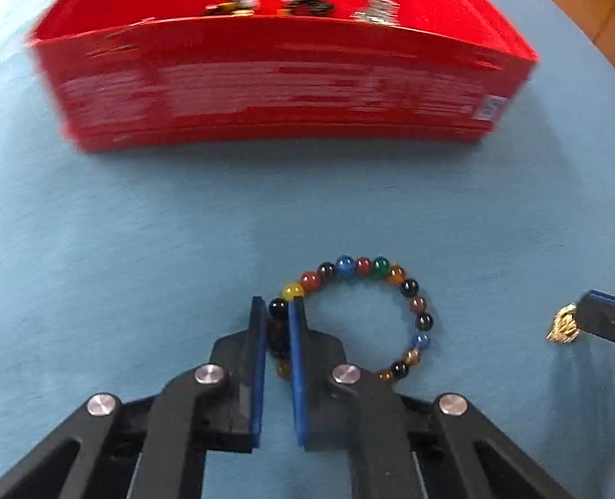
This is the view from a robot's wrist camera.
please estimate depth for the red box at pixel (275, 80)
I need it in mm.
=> About 131 millimeters.
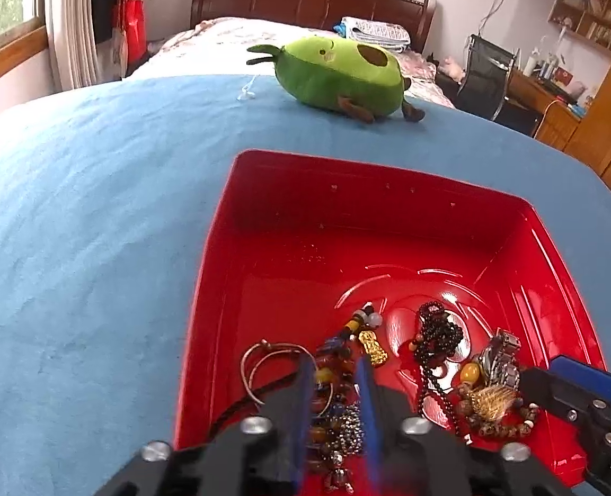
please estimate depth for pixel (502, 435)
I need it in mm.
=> About 161 millimeters.
